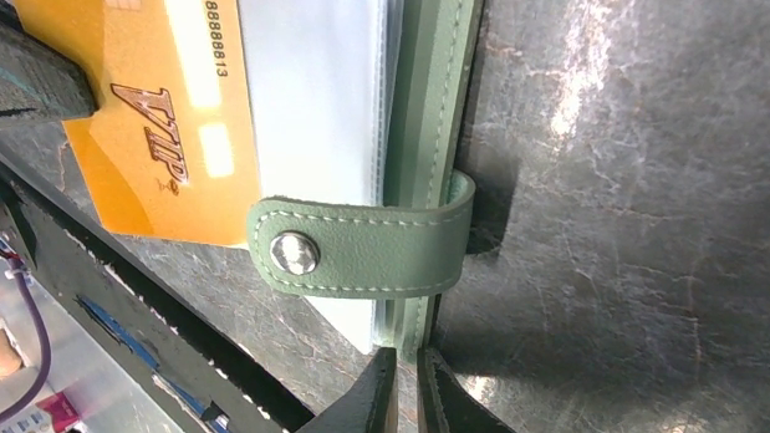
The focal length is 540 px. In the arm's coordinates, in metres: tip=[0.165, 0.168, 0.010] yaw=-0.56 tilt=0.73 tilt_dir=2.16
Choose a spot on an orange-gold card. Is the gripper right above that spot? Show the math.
Orange-gold card: pixel (164, 143)
Going straight down, the gripper lands at: (419, 348)
Error right in the picture ≈ -0.070 m
Error up in the picture ≈ 0.050 m
Picture right, in the arm's axes = (cos(yaw), sin(yaw)) = (cos(-0.56), sin(-0.56)) = (0.847, -0.531)
Picture up, in the arm's axes = (-sin(yaw), cos(yaw)) = (0.531, 0.847)
Move = error right × picture right + error up × picture up = -0.070 × (0.847, -0.531) + 0.050 × (0.531, 0.847) = (-0.033, 0.080) m
New position = tip + move = (0.165, 0.168) + (-0.033, 0.080) = (0.132, 0.248) m
Distance to move = √((-0.033)² + 0.080²) = 0.087 m
Lined up (within 0.02 m)? 0.087 ≥ 0.02, so no
